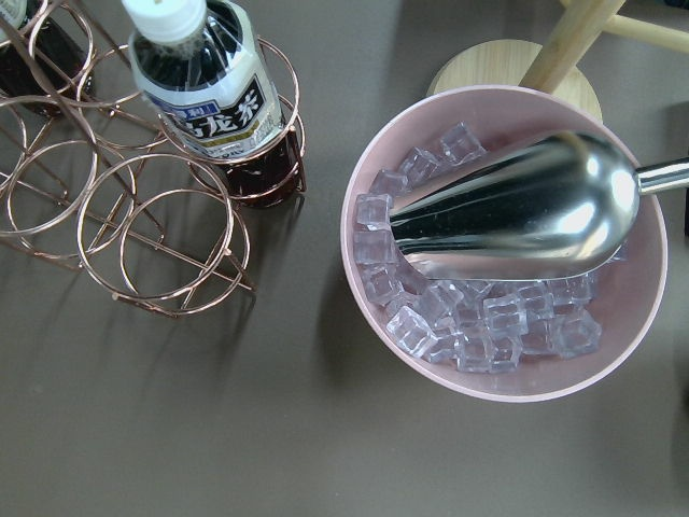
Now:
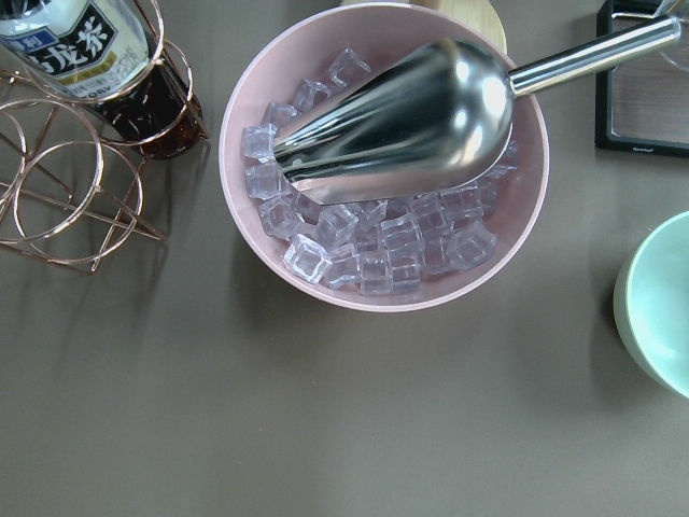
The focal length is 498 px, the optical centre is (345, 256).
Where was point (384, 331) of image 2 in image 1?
[467, 403]
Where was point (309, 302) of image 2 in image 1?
[395, 367]
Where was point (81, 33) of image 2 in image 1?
[240, 106]
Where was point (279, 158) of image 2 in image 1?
[396, 230]
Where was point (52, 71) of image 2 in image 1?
[200, 135]
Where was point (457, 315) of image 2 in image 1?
hidden
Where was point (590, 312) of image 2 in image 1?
[674, 403]
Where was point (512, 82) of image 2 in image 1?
[640, 180]
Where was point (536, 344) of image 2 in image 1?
[619, 431]
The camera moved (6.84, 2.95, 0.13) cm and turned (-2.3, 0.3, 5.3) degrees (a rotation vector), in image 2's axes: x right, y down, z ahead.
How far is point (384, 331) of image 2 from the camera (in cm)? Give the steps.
Same point in image 1: (467, 403)
Lens distortion: small
Without the rotation = (467, 403) rotated by (2.3, -0.3, -5.3) degrees = (475, 370)
Shift in x = 475 - 384 = 91 px
Pixels from centre = 475 - 345 = 130 px
Depth = (focal length × move right - pixels from centre × move ahead) / shift = (498 × 6.84 - 130 × 0.13) / 91 = (3406.32 - 16.9) / 91 = 3389.42 / 91 = 37.2 cm
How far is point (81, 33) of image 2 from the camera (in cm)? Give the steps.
Same point in image 1: (240, 106)
Lens distortion: small
Without the rotation = (240, 106) rotated by (2.3, -0.3, -5.3) degrees = (221, 94)
Shift in x = 221 - 81 = 140 px
Pixels from centre = 221 - 345 = -124 px
Depth = (focal length × move right - pixels from centre × move ahead) / shift = (498 × 6.84 - (-124) × 0.13) / 140 = (3406.32 - (-16.12)) / 140 = 3422.44 / 140 = 24.4 cm
